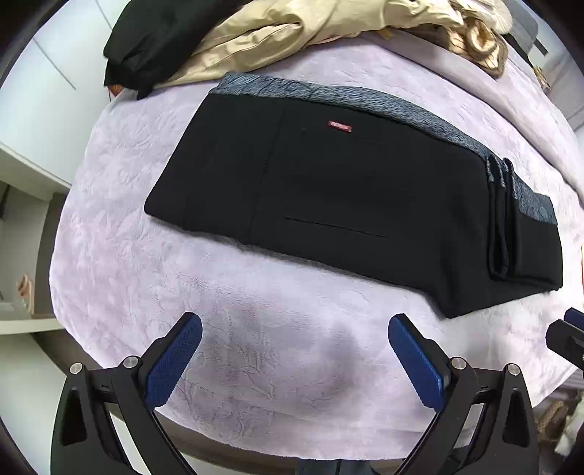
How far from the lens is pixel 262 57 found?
27.8 cm

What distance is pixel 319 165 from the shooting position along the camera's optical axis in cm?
26.1

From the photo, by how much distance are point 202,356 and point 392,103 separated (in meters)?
0.431

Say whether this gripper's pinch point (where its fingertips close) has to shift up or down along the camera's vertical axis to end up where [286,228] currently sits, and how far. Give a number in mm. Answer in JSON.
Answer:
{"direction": "up", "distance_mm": 58}

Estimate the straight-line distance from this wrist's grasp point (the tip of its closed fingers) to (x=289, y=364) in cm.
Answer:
15.0

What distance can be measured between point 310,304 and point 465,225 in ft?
0.814

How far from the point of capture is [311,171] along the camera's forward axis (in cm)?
26.0

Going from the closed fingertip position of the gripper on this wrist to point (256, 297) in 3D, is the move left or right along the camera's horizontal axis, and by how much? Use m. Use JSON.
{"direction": "left", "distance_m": 0.040}

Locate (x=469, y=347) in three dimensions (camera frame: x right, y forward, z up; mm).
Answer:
(277, 246, -152)

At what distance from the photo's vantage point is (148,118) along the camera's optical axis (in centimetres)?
28.4

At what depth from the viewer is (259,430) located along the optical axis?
0.733 ft

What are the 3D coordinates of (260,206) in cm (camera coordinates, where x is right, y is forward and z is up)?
(-3.6, 25.5, 4.9)

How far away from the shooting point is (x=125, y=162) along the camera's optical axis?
27.4 centimetres

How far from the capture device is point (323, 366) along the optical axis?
0.797ft

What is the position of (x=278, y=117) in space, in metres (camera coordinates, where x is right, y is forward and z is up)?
(-0.017, 0.267, 0.178)

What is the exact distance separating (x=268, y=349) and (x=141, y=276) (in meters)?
0.191

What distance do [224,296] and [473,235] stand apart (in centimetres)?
35.3

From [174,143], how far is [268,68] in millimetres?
212

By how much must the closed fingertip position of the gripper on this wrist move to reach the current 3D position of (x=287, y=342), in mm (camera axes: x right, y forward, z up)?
(-5, 117, -73)

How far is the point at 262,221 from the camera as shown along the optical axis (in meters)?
0.254

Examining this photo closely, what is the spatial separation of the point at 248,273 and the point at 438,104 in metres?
0.460

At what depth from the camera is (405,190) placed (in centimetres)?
26.1
